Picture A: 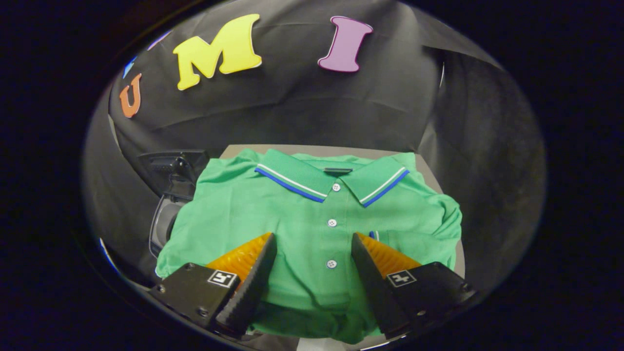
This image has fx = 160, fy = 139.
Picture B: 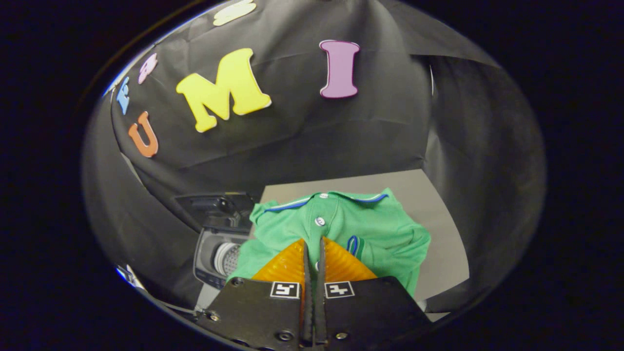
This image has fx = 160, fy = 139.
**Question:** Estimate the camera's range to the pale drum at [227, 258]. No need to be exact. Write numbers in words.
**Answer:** Five hundred four millimetres.

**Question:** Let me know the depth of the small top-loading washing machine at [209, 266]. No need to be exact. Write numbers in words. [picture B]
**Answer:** Four hundred twenty-three millimetres.

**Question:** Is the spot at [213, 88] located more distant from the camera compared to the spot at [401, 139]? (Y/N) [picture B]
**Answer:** N.

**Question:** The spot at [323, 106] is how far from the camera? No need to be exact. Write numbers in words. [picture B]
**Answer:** Five hundred twenty-seven millimetres.

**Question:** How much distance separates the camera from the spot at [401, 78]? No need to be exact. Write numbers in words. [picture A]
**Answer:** Three hundred eighty-five millimetres.

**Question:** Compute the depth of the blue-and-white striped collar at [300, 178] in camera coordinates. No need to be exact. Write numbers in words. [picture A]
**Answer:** One hundred seventy-eight millimetres.

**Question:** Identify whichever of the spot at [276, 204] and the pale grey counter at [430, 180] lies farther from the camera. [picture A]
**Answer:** The pale grey counter at [430, 180].

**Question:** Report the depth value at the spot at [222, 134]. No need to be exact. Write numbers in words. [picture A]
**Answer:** Five hundred seventy-three millimetres.

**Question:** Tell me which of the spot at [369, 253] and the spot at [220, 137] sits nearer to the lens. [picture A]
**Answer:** The spot at [369, 253].

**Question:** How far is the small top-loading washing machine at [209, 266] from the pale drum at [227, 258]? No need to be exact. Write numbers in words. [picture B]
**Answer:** One hundred one millimetres.

